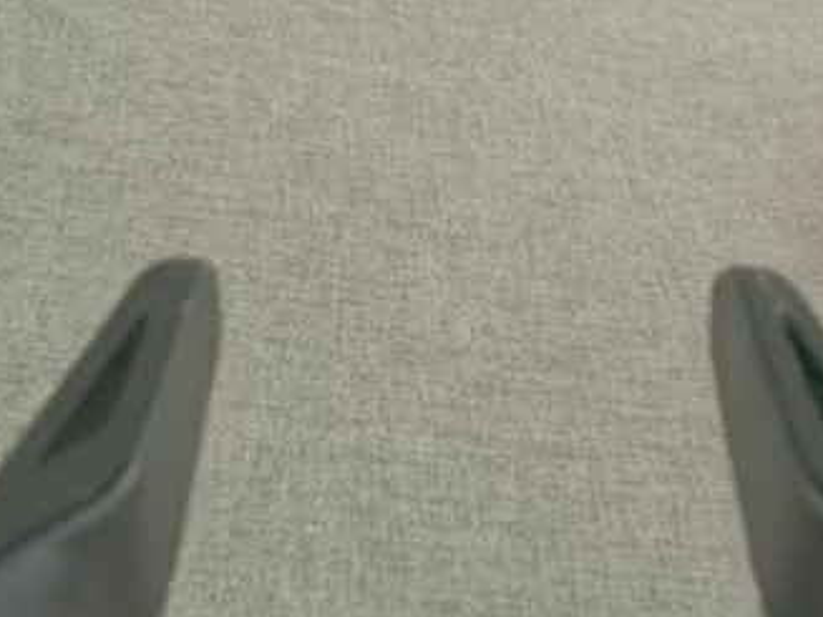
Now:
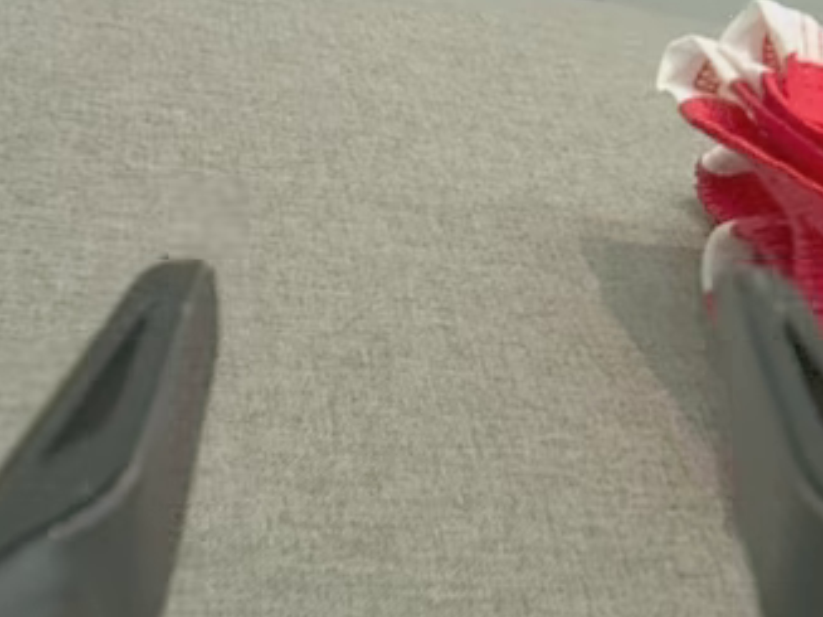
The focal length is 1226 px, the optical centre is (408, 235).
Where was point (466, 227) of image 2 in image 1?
[646, 92]
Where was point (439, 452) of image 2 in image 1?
[626, 289]
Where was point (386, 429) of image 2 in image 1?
[576, 264]
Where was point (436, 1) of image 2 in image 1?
out of view
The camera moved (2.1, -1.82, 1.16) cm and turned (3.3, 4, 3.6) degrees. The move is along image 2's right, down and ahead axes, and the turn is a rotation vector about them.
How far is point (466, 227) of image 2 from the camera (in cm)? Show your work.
In image 1: (646, 92)
Lens distortion: small
Corrected for the turn = (646, 92) rotated by (-3.3, -4, -3.6) degrees = (550, 153)
Disparity in x = 550 - 466 = 84 px
Pixels from centre = 550 - 408 = 142 px
Depth = (focal length * move right - pixels from centre * move ahead) / disparity = (1226 * 2.1 - 142 * 1.16) / 84 = (2574.6 - 164.72) / 84 = 2409.88 / 84 = 28.7 cm
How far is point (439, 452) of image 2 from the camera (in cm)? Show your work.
In image 1: (626, 289)
Lens distortion: small
Corrected for the turn = (626, 289) rotated by (-3.3, -4, -3.6) degrees = (544, 348)
Disparity in x = 544 - 439 = 105 px
Pixels from centre = 544 - 408 = 136 px
Depth = (focal length * move right - pixels from centre * move ahead) / disparity = (1226 * 2.1 - 136 * 1.16) / 105 = (2574.6 - 157.76) / 105 = 2416.84 / 105 = 23.0 cm
